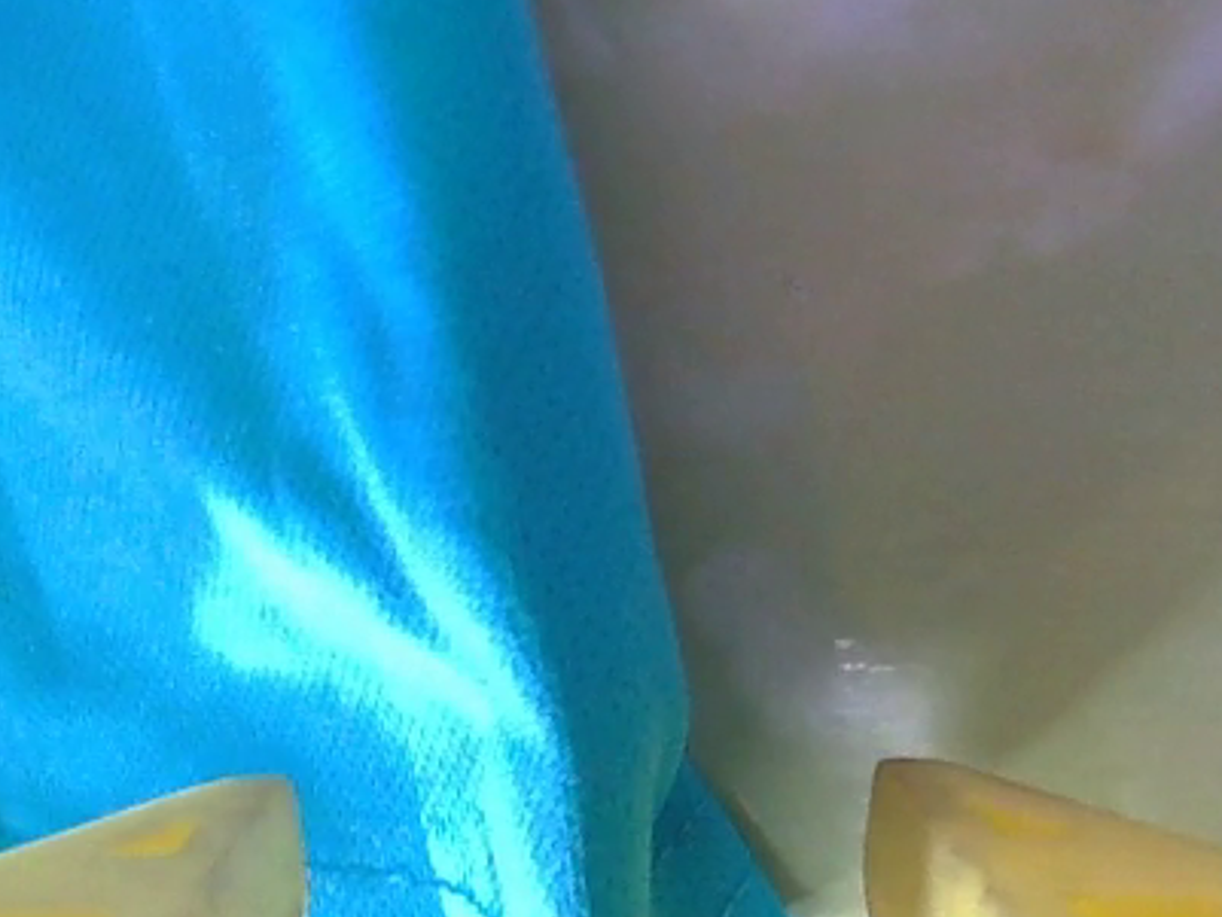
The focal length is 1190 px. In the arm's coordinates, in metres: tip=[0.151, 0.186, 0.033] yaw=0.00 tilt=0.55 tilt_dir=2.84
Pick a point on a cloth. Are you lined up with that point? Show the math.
Cloth: at (105, 391)
Spot straight below the gripper: (632, 772)
Gap right in the image ≈ -0.066 m
Gap up in the image ≈ 0.024 m
Image right, in the arm's axes = (cos(yaw), sin(yaw)) = (cos(0.00), sin(0.00)) = (1.000, 0.000)
Image up, in the arm's axes = (-sin(yaw), cos(yaw)) = (0.000, 1.000)
Move = gap right × image right + gap up × image up = -0.066 × (1.000, 0.000) + 0.024 × (0.000, 1.000) = (-0.066, 0.024) m
Target = tip + move = (0.151, 0.186) + (-0.066, 0.024) = (0.085, 0.210) m
Length of the move = √((-0.066)² + 0.024²) = 0.070 m
Lined up (within 0.02 m)? 0.070 ≥ 0.02, so no
